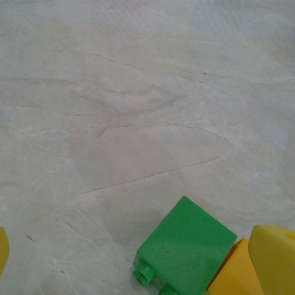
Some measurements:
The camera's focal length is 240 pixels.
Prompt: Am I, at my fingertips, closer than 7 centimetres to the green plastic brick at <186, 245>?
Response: Yes

